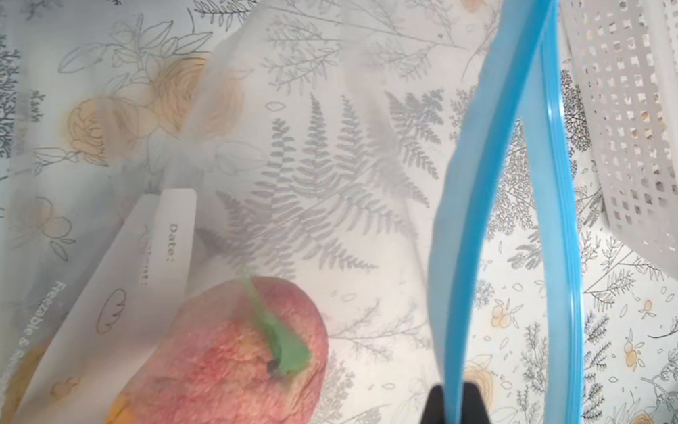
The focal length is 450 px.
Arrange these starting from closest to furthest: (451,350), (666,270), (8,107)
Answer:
(451,350) < (8,107) < (666,270)

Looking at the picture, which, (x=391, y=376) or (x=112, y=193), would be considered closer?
(x=112, y=193)

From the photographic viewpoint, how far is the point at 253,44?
246 mm

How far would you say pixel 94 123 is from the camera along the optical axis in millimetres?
235

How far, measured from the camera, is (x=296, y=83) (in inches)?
9.99

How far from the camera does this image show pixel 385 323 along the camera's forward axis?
0.277 m

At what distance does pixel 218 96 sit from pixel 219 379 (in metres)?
0.123

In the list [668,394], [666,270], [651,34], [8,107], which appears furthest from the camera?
[668,394]

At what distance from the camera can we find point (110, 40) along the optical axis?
232mm

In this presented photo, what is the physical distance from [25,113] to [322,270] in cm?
14.7

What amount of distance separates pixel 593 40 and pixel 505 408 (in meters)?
0.243

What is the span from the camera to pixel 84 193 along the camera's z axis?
0.783 feet

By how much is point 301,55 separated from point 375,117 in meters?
0.052

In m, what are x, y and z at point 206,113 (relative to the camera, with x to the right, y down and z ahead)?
(-0.063, -0.047, 0.246)

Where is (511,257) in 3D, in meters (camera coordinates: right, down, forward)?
(0.120, 0.030, 0.304)

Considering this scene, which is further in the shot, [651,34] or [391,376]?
[391,376]

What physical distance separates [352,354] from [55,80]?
19.1 centimetres

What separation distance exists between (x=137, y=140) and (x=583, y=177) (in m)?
0.286

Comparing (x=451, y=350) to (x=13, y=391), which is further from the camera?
(x=13, y=391)

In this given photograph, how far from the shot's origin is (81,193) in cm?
23.8

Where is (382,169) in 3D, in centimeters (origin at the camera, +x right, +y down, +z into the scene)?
(2.7, -2.4, 26.7)

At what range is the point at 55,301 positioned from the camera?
9.53 inches

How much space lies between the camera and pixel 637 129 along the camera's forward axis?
24.5 centimetres
